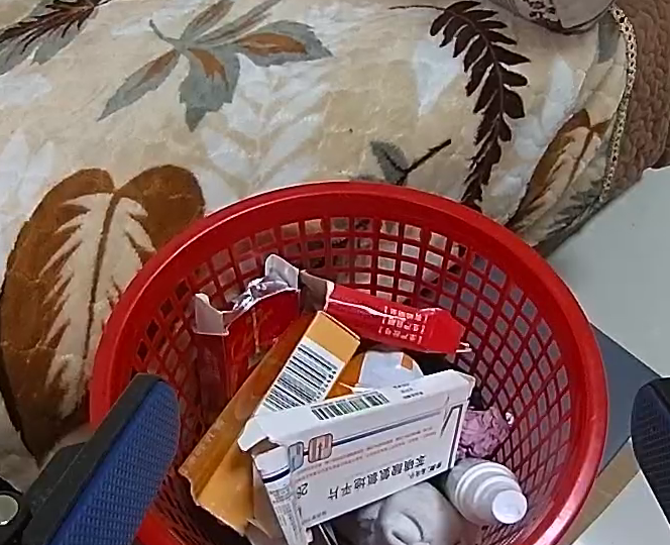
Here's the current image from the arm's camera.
(1) Tell me the distance from the viewpoint to pixel (500,189).
[A] 43 centimeters
[B] 63 centimeters
[C] 30 centimeters
Solution: [A]
(2) Tell me if pixel (281,350) is farther away than the white medicine box at (360,443).
[A] No
[B] Yes
Solution: [B]
(3) How far does the camera sit from the crumpled tissue at (407,536)?
[A] 26 centimeters
[B] 12 centimeters
[C] 8 centimeters
[D] 18 centimeters
Solution: [A]
